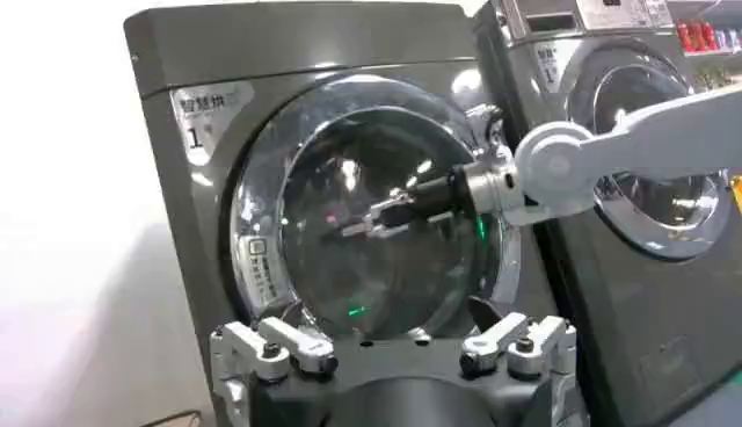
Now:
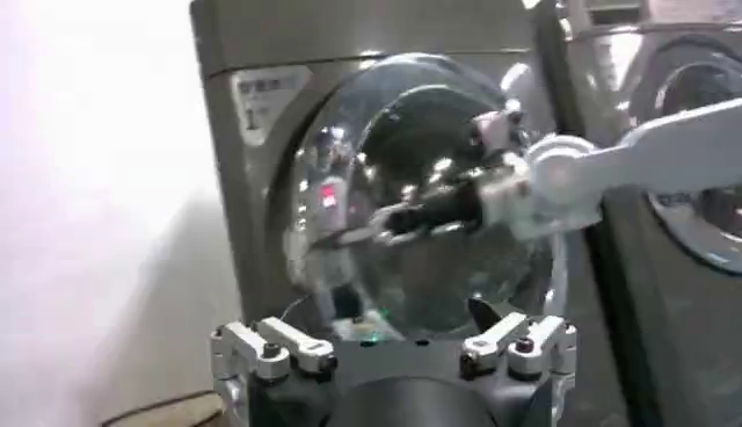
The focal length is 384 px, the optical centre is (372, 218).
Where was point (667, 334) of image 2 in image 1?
[614, 321]
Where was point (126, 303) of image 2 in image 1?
[82, 329]
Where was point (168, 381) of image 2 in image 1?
[131, 406]
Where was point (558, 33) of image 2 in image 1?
[499, 40]
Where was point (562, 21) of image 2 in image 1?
[503, 29]
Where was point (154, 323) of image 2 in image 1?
[114, 347]
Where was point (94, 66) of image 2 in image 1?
[32, 83]
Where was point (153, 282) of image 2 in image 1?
[110, 305]
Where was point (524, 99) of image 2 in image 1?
[472, 103]
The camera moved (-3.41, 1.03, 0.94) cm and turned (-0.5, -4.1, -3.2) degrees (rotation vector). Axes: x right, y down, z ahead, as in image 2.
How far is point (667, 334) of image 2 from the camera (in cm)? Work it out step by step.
Match in image 1: (614, 321)
Lens distortion: small
With the camera's turn undone = (614, 321) rotated by (0.5, 4.1, 3.2) degrees = (647, 337)
Parallax in x = 647 - 667 = -20 px
Pixels from centre = 647 - 372 = 275 px
Depth = (focal length * move right - pixels from centre * move ahead) / parallax = (384 * (-3.41) - 275 * 0.94) / (-20) = (-1309.44 - 258.5) / (-20) = -1567.94 / (-20) = 78.4 cm
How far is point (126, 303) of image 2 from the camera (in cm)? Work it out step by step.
Match in image 1: (82, 329)
Lens distortion: small
With the camera's turn undone = (82, 329) rotated by (0.5, 4.1, 3.2) degrees = (118, 305)
Parallax in x = 118 - 126 = -8 px, too small to triangulate
Depth ~ 120.2 cm
